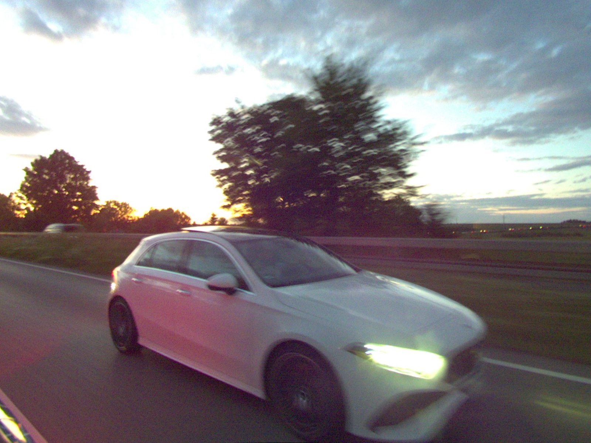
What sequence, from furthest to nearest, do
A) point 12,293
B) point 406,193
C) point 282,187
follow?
point 282,187
point 406,193
point 12,293

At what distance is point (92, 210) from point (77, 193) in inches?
209

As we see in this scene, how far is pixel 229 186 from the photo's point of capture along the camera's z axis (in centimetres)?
2851

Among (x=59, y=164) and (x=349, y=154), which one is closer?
(x=349, y=154)

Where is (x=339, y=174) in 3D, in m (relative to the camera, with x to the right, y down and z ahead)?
(2.40, -2.49, 20.15)

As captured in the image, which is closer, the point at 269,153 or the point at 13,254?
the point at 13,254

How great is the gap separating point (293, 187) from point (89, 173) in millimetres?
46000

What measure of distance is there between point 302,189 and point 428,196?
30.5 ft

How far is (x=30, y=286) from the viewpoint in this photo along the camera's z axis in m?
9.13

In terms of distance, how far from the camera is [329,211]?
78.3 ft

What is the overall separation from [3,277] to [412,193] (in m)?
19.2

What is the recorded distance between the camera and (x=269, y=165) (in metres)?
25.5

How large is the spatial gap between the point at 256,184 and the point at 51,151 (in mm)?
45918

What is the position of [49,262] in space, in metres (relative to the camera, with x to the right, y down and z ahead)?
(-9.90, 1.61, 14.55)

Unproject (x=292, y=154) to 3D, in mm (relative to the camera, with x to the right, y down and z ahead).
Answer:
(-152, -3811, 21434)

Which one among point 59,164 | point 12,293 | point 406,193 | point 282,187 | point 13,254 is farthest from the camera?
point 59,164

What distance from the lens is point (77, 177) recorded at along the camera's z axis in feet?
182

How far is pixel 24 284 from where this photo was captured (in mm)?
9382

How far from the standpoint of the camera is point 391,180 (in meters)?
20.1

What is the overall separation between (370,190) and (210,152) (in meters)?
13.4

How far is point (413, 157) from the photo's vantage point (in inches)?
872

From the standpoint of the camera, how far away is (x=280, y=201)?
2550 centimetres

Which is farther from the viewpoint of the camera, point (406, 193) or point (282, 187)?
point (282, 187)
